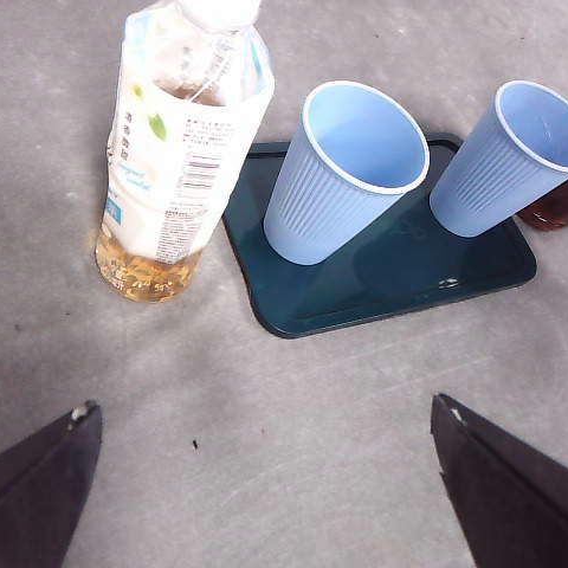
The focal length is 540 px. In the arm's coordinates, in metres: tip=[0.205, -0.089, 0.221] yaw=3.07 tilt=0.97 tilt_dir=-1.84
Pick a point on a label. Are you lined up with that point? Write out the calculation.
Label: pixel (176, 150)
Spot straight below the gripper: (165, 540)
Offset right in the picture ≈ -0.027 m, after correcting for the viewing angle (in raw pixels, the point is right of the landing spot)
Offset up in the picture ≈ 0.122 m
Picture right, in the arm's axes = (cos(yaw), sin(yaw)) = (cos(3.07), sin(3.07)) = (-0.997, 0.072)
Picture up, in the arm's axes = (-sin(yaw), cos(yaw)) = (-0.072, -0.997)
Move = offset right × picture right + offset up × picture up = -0.027 × (-0.997, 0.072) + 0.122 × (-0.072, -0.997) = (0.018, -0.124) m
Target = tip + move = (0.205, -0.089) + (0.018, -0.124) = (0.223, -0.213) m
Length of the move = √(0.018² + (-0.124)²) = 0.125 m
Lined up (within 0.02 m)? 0.125 ≥ 0.02, so no
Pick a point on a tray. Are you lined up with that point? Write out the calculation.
Tray: pixel (405, 265)
Spot straight below the gripper: (165, 540)
Offset right in the picture ≈ 0.161 m
Offset up in the picture ≈ 0.196 m
Picture right, in the arm's axes = (cos(yaw), sin(yaw)) = (cos(3.07), sin(3.07)) = (-0.997, 0.072)
Picture up, in the arm's axes = (-sin(yaw), cos(yaw)) = (-0.072, -0.997)
Move = offset right × picture right + offset up × picture up = 0.161 × (-0.997, 0.072) + 0.196 × (-0.072, -0.997) = (-0.175, -0.184) m
Target = tip + move = (0.205, -0.089) + (-0.175, -0.184) = (0.030, -0.273) m
Length of the move = √((-0.175)² + (-0.184)²) = 0.254 m
Lined up (within 0.02 m)? 0.254 ≥ 0.02, so no
